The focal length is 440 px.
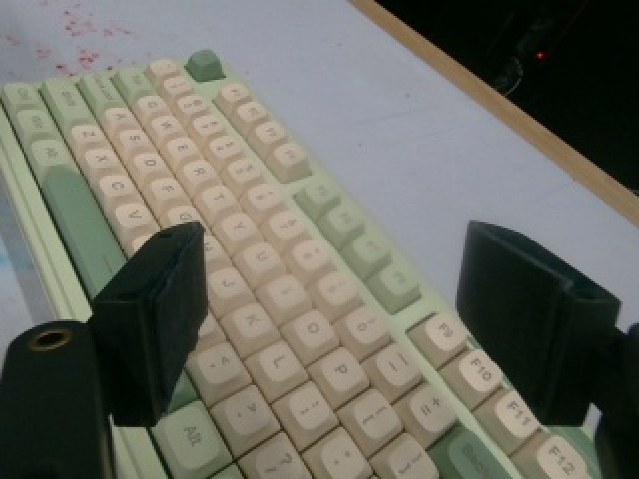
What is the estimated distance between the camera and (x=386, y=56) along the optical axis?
1.412 ft

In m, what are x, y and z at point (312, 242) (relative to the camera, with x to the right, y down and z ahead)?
(-0.003, 0.001, 0.190)

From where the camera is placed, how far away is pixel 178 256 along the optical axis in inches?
3.24

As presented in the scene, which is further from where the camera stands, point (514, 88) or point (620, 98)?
point (514, 88)

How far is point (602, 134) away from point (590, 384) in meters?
1.768

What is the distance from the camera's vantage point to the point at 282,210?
201mm

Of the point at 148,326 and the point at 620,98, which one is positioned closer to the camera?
the point at 148,326

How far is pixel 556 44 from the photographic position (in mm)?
1679

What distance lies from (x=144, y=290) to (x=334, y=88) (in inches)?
12.74

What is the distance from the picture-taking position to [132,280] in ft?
0.234

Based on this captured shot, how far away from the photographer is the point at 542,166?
371 millimetres

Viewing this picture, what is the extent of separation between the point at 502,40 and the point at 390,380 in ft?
5.714

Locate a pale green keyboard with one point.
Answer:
[212, 228]

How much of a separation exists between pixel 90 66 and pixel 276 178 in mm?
171

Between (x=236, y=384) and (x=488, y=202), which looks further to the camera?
(x=488, y=202)

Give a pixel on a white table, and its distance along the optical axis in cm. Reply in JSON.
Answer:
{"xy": [434, 140], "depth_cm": 35.0}

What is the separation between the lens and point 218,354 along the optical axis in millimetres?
151

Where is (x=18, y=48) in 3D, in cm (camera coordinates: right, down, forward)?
(-19.9, -12.6, 27.6)

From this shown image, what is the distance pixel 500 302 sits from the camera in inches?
3.45
